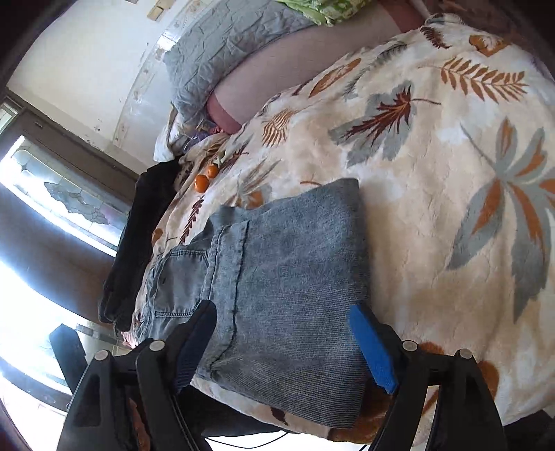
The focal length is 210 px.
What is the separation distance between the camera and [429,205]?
4.97 inches

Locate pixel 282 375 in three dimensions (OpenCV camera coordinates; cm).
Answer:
(0.1, 9.4, 13.3)

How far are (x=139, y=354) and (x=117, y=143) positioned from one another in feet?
5.309

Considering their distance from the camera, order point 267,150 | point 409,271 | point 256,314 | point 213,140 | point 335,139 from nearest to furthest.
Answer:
point 409,271, point 256,314, point 335,139, point 267,150, point 213,140

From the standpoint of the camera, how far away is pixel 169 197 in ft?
2.463

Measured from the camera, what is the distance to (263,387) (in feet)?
0.439

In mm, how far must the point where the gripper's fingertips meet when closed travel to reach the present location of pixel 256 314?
58

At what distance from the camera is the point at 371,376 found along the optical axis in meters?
0.106

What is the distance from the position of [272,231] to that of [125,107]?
1342mm

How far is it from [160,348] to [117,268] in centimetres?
71.7

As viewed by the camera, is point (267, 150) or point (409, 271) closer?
point (409, 271)

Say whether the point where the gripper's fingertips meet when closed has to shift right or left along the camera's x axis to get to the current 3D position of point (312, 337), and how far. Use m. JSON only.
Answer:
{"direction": "right", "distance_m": 0.020}

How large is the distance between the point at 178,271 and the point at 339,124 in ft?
1.068

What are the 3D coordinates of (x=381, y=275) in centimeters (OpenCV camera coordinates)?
(7.0, 2.2, 13.6)

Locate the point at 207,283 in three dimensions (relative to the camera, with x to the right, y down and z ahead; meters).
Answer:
(-0.087, 0.047, 0.242)

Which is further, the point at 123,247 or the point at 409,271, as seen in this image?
the point at 123,247

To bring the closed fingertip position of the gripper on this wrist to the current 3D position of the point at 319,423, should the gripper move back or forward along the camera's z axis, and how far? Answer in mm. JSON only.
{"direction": "back", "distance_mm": 34}

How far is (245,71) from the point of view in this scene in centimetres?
50.2

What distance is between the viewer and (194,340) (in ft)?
0.265

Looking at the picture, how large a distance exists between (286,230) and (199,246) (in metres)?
0.182

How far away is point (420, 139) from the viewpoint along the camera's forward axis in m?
0.152

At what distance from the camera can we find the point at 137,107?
818 mm

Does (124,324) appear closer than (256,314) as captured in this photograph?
No

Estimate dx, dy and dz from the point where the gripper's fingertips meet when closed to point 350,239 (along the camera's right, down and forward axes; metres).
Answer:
(0.049, -0.040, 0.019)

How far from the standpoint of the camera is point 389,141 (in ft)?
0.594

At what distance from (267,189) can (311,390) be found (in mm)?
261

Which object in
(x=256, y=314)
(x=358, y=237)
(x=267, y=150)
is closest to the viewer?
(x=358, y=237)
